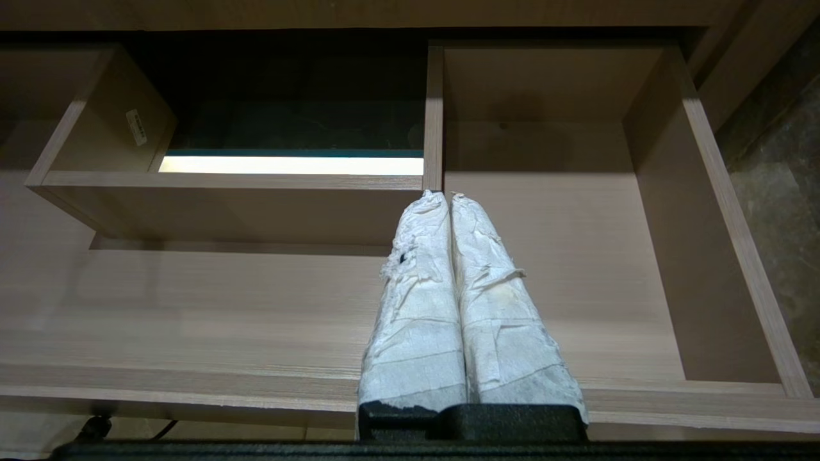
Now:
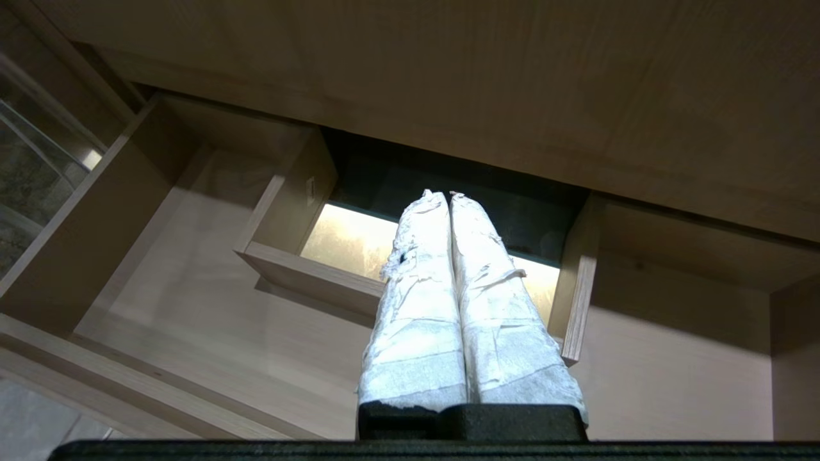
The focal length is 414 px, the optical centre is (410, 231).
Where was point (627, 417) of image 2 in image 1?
[519, 263]
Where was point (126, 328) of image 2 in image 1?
out of view
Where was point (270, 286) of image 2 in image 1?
[111, 242]
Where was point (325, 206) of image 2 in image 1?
[167, 156]
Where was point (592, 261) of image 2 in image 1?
[436, 101]
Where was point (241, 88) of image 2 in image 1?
out of view
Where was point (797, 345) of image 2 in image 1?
[650, 148]
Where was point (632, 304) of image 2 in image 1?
[502, 161]
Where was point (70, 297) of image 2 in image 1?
out of view
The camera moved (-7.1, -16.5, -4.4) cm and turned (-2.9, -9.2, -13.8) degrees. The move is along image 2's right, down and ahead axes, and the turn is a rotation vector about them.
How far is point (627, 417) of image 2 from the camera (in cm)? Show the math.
Match in image 1: (519, 263)
Lens distortion: small
Corrected for the turn = (519, 263) rotated by (2.9, 9.2, 13.8) degrees = (583, 278)
Parallax in y = 278 − 417 = -139 px
Pixels from centre = 278 − 231 = 47 px
Depth = (focal length × move down − pixels from centre × move ahead) ÷ parallax = (414 × (-16.5) − 47 × (-4.4)) ÷ (-139) = (-6831 − (-206.8)) ÷ (-139) = -6624.2 ÷ (-139) = 47.7 cm
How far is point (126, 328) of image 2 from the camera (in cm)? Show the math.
Match in image 1: out of view, so can't triangulate
Estimated depth ≈ 57.1 cm
